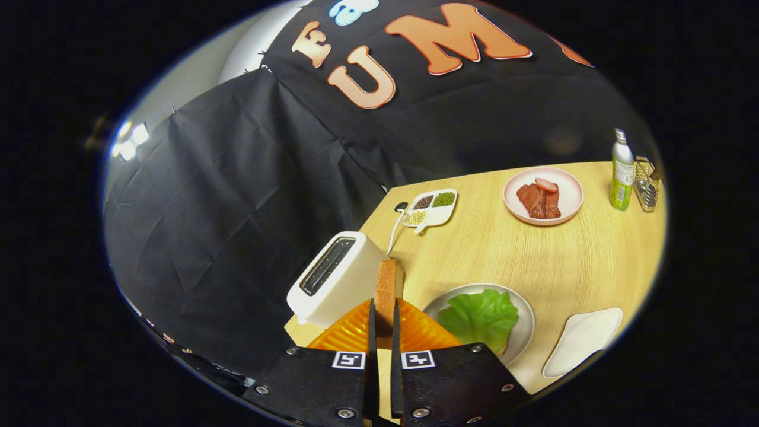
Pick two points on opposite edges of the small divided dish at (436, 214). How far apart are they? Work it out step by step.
Actual size ~ 18.0 cm
Opposite edges: (404, 220), (457, 198)
Size in pixels = sqrt((457 - 404)**2 + (220 - 198)**2) = 57 px
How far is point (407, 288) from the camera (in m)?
0.409
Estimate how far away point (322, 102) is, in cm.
84.5
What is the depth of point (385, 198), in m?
0.873
